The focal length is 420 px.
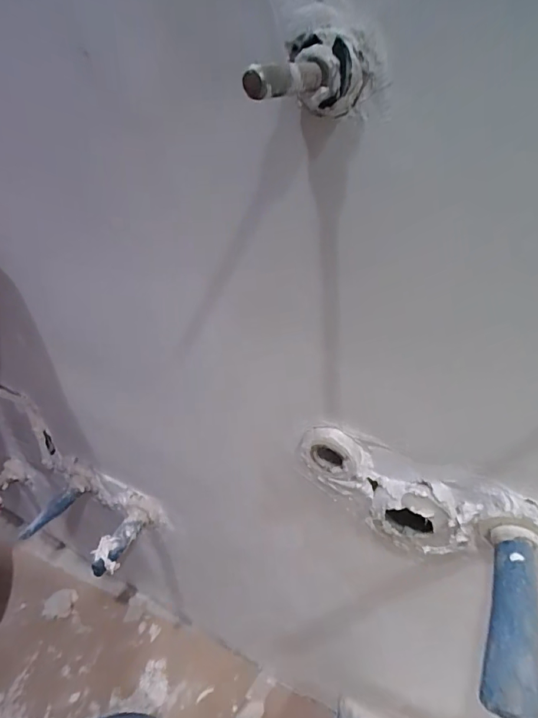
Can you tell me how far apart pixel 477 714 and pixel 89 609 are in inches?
22.31

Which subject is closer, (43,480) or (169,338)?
(169,338)

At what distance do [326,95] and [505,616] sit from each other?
252mm

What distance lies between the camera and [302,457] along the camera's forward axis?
301mm

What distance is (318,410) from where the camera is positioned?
0.284 meters

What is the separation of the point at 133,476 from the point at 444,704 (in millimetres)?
393

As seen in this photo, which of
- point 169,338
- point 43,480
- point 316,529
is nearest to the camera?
point 169,338

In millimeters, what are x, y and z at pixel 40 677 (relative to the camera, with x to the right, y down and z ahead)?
(-335, 466, 618)

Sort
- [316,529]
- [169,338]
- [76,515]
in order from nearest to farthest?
[169,338]
[316,529]
[76,515]

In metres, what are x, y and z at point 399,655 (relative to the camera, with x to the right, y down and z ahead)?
(0.130, 0.294, 0.419)

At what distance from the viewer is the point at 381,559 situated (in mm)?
337

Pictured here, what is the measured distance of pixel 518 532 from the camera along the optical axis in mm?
240

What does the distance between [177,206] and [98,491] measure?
390mm

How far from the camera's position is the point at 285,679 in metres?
0.617

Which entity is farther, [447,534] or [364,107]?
[447,534]

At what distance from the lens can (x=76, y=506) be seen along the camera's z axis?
0.733 meters

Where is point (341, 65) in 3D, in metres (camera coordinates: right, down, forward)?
(0.027, -0.107, 0.154)

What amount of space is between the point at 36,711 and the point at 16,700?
3.7 centimetres

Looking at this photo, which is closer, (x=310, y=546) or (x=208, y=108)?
(x=208, y=108)

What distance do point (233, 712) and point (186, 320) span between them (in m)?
0.599

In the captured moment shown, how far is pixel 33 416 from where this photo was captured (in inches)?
19.16

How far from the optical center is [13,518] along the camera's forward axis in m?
0.816

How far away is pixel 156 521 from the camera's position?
1.600 ft
